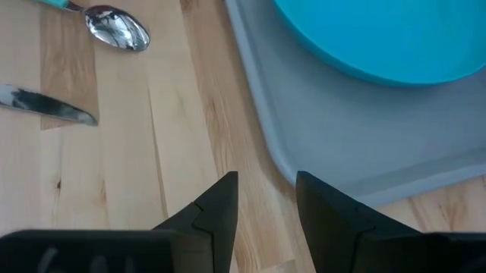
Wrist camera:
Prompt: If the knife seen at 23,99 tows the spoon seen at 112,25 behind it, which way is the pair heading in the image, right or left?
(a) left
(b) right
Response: a

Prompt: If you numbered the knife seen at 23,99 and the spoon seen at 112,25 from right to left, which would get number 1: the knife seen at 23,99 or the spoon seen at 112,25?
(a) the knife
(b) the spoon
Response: b

